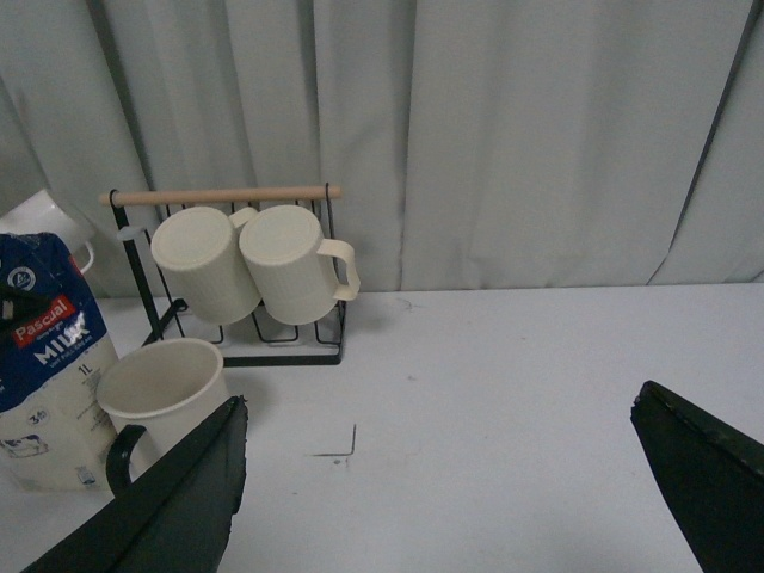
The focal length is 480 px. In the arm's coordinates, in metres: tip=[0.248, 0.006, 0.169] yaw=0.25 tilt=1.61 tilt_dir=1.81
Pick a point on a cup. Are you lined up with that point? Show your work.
Cup: at (288, 253)
Going straight down, the gripper lands: below the image
Gap right in the image ≈ -0.092 m
Gap up in the image ≈ 0.303 m
Image right, in the arm's axes = (cos(yaw), sin(yaw)) = (cos(0.25), sin(0.25)) = (0.969, 0.247)
Image up, in the arm's axes = (-sin(yaw), cos(yaw)) = (-0.247, 0.969)
Move = gap right × image right + gap up × image up = -0.092 × (0.969, 0.247) + 0.303 × (-0.247, 0.969) = (-0.164, 0.271) m
Target = tip + move = (0.248, 0.006) + (-0.164, 0.271) = (0.084, 0.277) m
Length of the move = √((-0.164)² + 0.271²) = 0.317 m
Lined up (within 0.02 m)? 0.317 ≥ 0.02, so no
